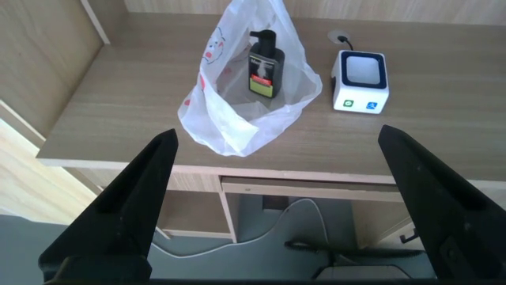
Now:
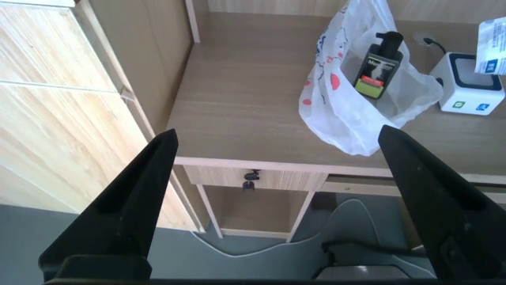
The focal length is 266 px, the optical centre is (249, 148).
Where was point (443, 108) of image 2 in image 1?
[335, 107]
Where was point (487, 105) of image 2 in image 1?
[375, 104]
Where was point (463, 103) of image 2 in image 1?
[352, 101]
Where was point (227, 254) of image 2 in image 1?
[173, 255]
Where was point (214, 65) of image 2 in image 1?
[118, 66]
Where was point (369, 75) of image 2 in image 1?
[257, 74]
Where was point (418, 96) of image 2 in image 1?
[307, 94]
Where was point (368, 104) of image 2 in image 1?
[228, 104]
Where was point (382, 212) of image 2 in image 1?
[333, 211]
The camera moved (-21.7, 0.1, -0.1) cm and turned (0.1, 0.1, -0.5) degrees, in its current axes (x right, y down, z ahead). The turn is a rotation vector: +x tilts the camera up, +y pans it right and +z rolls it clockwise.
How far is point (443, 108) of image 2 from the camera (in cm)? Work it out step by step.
Same point in image 1: (335, 107)
Lens distortion: small
With the camera's turn undone = (335, 107) rotated by (-0.1, -0.1, 0.5) degrees = (335, 108)
Disparity in x = 335 − 443 = -108 px
Pixels from centre = 335 − 249 = 86 px
Depth = (focal length × move right − pixels from centre × move ahead) / disparity = (266 × (-21.7) − 86 × (-0.1)) / (-108) = (-5772.2 − (-8.6)) / (-108) = -5763.6 / (-108) = 53.4 cm
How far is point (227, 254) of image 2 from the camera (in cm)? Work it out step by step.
Same point in image 1: (173, 255)
Lens distortion: small
With the camera's turn undone = (173, 255) rotated by (-0.1, -0.1, 0.5) degrees = (172, 255)
Disparity in x = 172 − 227 = -55 px
Pixels from centre = 172 − 249 = -77 px
Depth = (focal length × move right − pixels from centre × move ahead) / disparity = (266 × (-21.7) − (-77) × (-0.1)) / (-55) = (-5772.2 − 7.7) / (-55) = -5779.9 / (-55) = 105.1 cm
